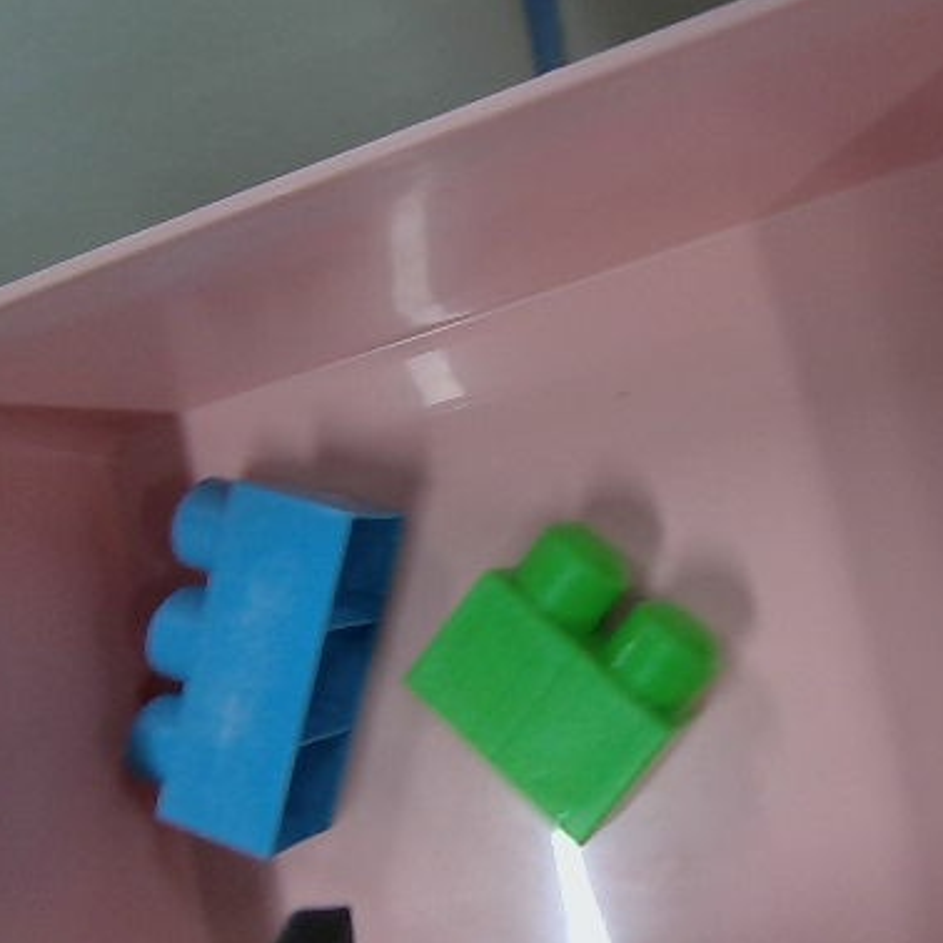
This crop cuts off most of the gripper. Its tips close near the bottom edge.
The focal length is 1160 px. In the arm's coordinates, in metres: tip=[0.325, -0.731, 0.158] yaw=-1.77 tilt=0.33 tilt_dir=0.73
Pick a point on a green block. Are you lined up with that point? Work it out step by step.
Green block: pixel (570, 704)
Spot straight below the gripper: (816, 772)
Gap right in the picture: about -0.056 m
Gap up in the picture: about 0.021 m
Picture right, in the arm's axes = (cos(yaw), sin(yaw)) = (cos(-1.77), sin(-1.77)) = (-0.198, -0.980)
Picture up, in the arm's axes = (-sin(yaw), cos(yaw)) = (0.980, -0.198)
Move = gap right * picture right + gap up * picture up = -0.056 * (-0.198, -0.980) + 0.021 * (0.980, -0.198) = (0.032, 0.051) m
New position = tip + move = (0.325, -0.731) + (0.032, 0.051) = (0.357, -0.680) m
Length of the move = sqrt(0.032^2 + 0.051^2) = 0.060 m
Lined up (within 0.02 m)? 0.060 >= 0.02, so no
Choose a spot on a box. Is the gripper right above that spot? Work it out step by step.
Box: pixel (924, 298)
Spot straight below the gripper: (816, 772)
Gap right in the picture: about 0.032 m
Gap up in the picture: about 0.123 m
Picture right, in the arm's axes = (cos(yaw), sin(yaw)) = (cos(-1.77), sin(-1.77)) = (-0.198, -0.980)
Picture up, in the arm's axes = (-sin(yaw), cos(yaw)) = (0.980, -0.198)
Move = gap right * picture right + gap up * picture up = 0.032 * (-0.198, -0.980) + 0.123 * (0.980, -0.198) = (0.114, -0.056) m
New position = tip + move = (0.325, -0.731) + (0.114, -0.056) = (0.439, -0.787) m
Length of the move = sqrt(0.114^2 + (-0.056)^2) = 0.127 m
Lined up (within 0.02 m)? 0.127 >= 0.02, so no
